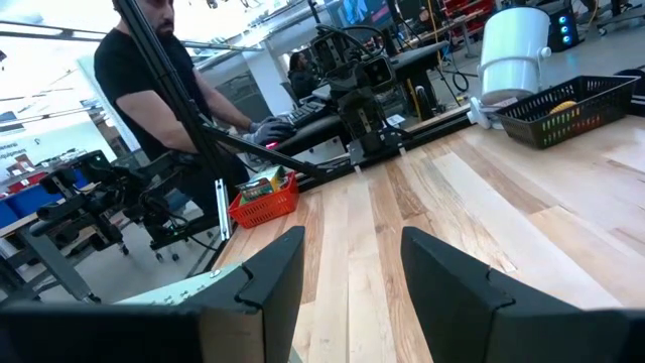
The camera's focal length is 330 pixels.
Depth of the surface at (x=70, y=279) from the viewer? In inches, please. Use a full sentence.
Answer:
The depth of the surface at (x=70, y=279) is 114 inches.
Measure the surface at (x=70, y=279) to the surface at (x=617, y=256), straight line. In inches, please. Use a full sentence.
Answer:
The 3D distance between the surface at (x=70, y=279) and the surface at (x=617, y=256) comes to 146 inches.
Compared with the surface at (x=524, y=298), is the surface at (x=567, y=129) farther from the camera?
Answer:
Yes
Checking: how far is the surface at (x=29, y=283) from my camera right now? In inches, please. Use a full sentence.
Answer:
The camera sees the surface at (x=29, y=283) at a depth of 117 inches.
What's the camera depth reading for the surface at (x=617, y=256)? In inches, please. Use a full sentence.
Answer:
The surface at (x=617, y=256) appears at a camera distance of 11 inches.
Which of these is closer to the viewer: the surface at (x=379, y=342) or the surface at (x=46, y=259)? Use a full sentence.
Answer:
Of the surface at (x=379, y=342) and the surface at (x=46, y=259), nearest the camera position is the surface at (x=379, y=342).
